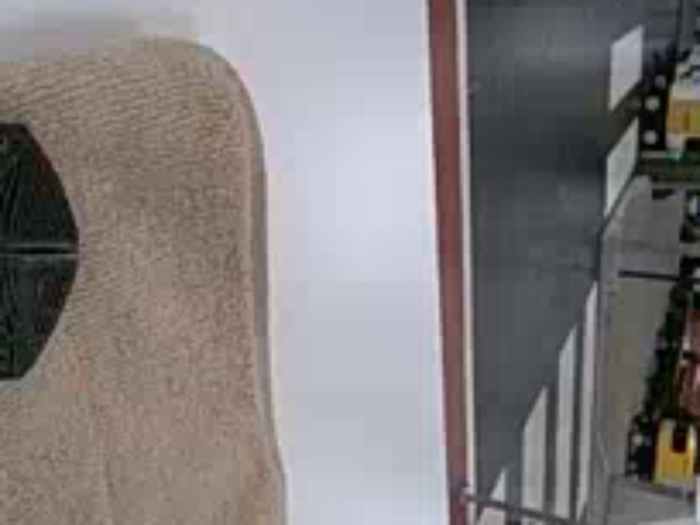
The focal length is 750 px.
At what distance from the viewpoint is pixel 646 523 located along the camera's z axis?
280.04 inches

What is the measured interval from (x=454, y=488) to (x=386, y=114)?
3.322m

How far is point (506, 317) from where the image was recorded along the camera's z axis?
4.006 m

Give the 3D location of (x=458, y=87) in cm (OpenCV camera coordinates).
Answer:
(43.4, -70.9, 301.5)

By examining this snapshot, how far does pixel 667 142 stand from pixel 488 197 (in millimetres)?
5527

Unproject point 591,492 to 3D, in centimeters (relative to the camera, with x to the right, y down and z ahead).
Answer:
(230.7, 220.0, 721.2)

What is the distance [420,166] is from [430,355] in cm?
13.1

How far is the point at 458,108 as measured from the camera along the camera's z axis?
3.041 meters

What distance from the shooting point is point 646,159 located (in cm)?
826.2

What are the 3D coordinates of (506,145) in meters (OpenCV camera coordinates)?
(0.777, -0.585, 3.740)

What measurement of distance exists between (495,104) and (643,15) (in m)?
4.940

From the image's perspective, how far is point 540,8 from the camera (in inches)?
159.67

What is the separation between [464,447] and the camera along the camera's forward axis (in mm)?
3600

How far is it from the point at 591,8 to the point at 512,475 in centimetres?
325.7

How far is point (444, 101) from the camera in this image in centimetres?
291.1

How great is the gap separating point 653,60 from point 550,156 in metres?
4.819

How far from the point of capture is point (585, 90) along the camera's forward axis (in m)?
5.315

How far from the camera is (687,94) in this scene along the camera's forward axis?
8.020m
